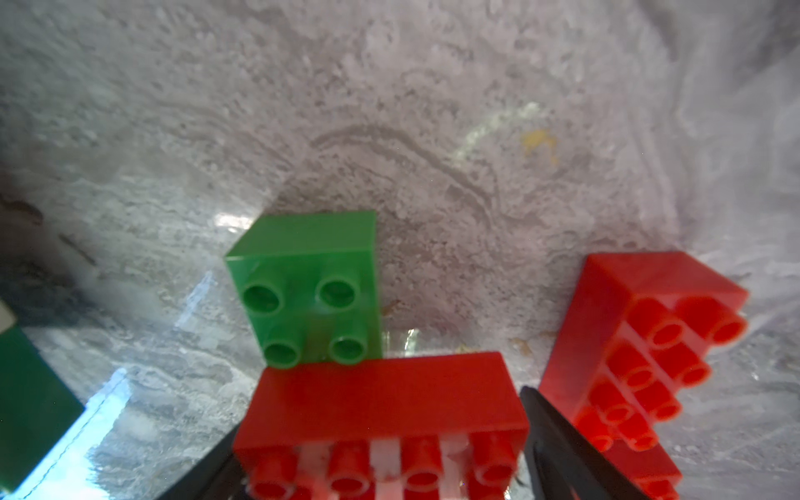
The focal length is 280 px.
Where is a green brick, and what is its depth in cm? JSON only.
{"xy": [301, 263], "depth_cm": 6.1}
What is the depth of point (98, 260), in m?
0.080
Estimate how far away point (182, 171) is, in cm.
6.9
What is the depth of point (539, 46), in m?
0.061
